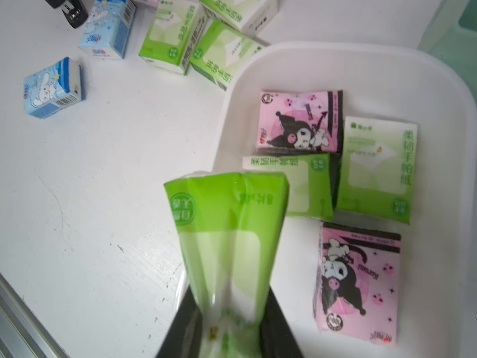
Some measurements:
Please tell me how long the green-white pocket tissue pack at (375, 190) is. 71 mm
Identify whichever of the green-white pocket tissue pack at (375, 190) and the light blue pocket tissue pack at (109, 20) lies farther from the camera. the light blue pocket tissue pack
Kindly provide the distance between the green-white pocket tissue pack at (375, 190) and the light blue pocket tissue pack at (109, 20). 338 mm
